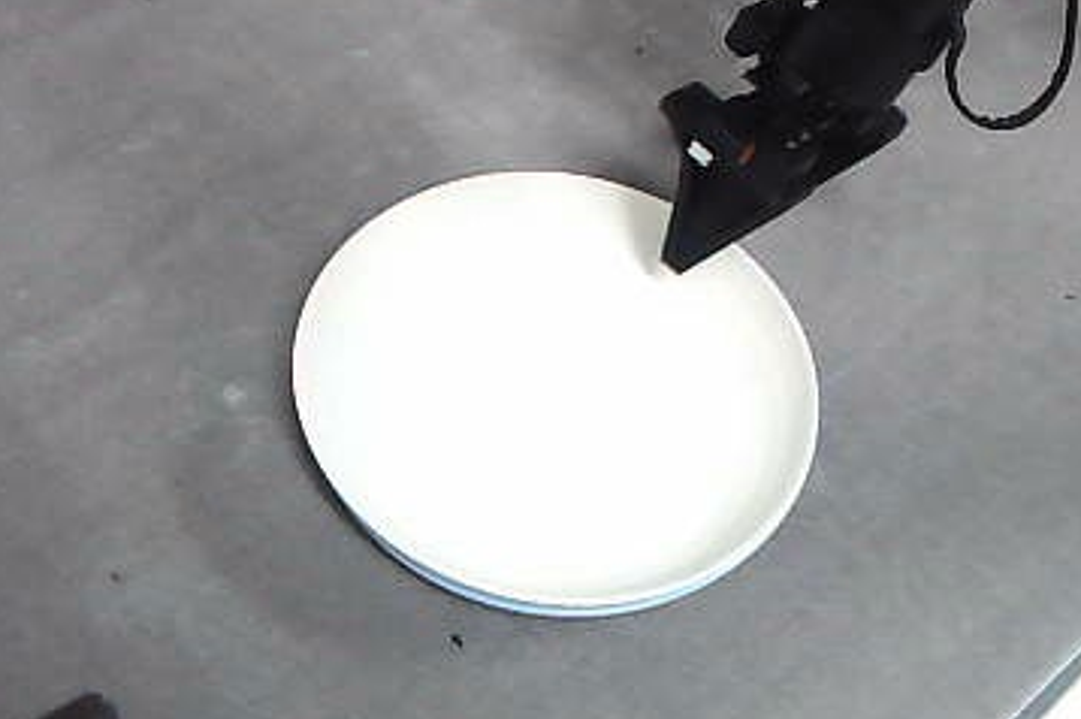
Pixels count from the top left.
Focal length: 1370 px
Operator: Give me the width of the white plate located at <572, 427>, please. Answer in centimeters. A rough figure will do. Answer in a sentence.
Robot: The breadth of the white plate located at <572, 427> is about 21 cm.
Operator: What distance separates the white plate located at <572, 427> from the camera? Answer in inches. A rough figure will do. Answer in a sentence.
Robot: The white plate located at <572, 427> has a depth from the camera of 21 in.
